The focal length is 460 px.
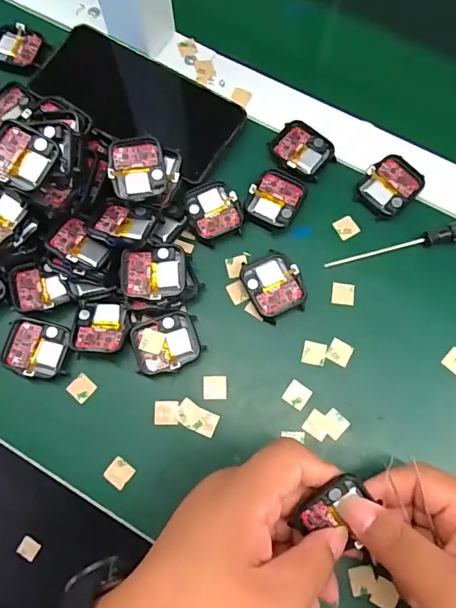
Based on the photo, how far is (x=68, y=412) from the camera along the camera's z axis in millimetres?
305

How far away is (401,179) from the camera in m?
0.338

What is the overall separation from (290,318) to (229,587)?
0.169 m

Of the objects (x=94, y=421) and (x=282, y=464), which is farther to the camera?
(x=94, y=421)

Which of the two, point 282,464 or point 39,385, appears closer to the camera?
point 282,464

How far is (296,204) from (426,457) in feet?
0.638

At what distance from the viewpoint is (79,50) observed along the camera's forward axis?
0.378m

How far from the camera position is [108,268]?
0.311 metres

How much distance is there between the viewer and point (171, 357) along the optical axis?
12.13 inches

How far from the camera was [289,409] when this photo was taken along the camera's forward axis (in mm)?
304

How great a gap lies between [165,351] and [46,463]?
0.104 metres

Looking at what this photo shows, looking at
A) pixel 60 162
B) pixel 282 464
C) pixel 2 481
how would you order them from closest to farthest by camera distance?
pixel 282 464 < pixel 60 162 < pixel 2 481

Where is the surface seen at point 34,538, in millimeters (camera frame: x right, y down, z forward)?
(-163, 197, 383)

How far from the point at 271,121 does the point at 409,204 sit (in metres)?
0.123

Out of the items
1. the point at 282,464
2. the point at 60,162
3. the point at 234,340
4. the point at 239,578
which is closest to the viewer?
the point at 239,578

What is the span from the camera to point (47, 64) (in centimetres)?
36.5

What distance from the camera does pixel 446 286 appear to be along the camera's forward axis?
1.057 feet

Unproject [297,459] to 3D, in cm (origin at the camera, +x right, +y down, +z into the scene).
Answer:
(3.7, 8.3, 24.3)

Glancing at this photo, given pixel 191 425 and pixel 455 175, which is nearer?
pixel 191 425

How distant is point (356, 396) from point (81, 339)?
18.9cm

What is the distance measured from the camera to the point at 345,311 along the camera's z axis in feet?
1.059

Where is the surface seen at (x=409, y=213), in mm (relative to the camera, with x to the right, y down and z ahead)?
(134, -67, 338)

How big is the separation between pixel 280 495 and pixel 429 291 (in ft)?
0.596
